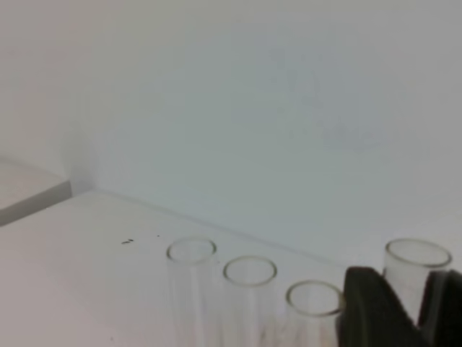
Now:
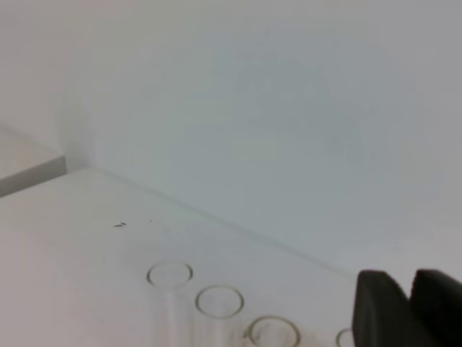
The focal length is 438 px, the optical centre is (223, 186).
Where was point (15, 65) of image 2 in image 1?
[15, 94]
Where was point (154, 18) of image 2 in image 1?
[149, 30]
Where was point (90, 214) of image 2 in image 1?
[97, 233]
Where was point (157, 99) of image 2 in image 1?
[157, 111]
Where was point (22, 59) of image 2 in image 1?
[21, 87]
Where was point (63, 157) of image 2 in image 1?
[68, 182]
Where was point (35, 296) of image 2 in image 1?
[43, 318]
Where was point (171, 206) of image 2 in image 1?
[179, 220]
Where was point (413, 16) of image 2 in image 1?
out of view
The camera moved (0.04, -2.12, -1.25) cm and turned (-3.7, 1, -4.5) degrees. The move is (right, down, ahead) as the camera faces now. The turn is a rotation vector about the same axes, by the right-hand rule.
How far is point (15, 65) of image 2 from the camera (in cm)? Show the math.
In image 1: (15, 94)
Lens distortion: small
With the camera's turn undone = (15, 94) rotated by (3.7, -1, 4.5) degrees = (11, 46)
Parallax in y = 46 − 65 = -19 px
Pixels from centre = 46 − 186 = -140 px
Depth = (focal length × move down − pixels from centre × move ahead) / parallax = (438 × (-2.12) − (-140) × (-1.25)) / (-19) = (-928.56 − 175) / (-19) = -1103.56 / (-19) = 58.1 cm
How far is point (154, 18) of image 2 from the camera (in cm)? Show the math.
In image 1: (149, 30)
Lens distortion: small
With the camera's turn undone = (149, 30) rotated by (3.7, -1, 4.5) degrees = (153, -9)
Parallax in y = -9 − 18 = -27 px
Pixels from centre = -9 − 186 = -195 px
Depth = (focal length × move down − pixels from centre × move ahead) / parallax = (438 × (-2.12) − (-195) × (-1.25)) / (-27) = (-928.56 − 243.75) / (-27) = -1172.31 / (-27) = 43.4 cm
